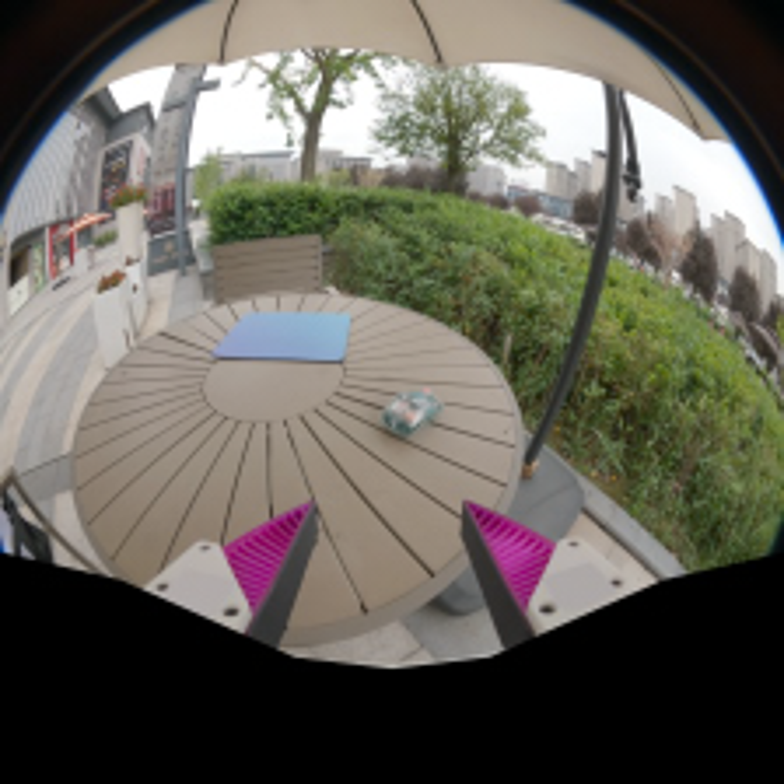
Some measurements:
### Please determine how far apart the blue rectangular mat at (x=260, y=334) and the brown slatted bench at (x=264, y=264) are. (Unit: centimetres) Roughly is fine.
74 centimetres

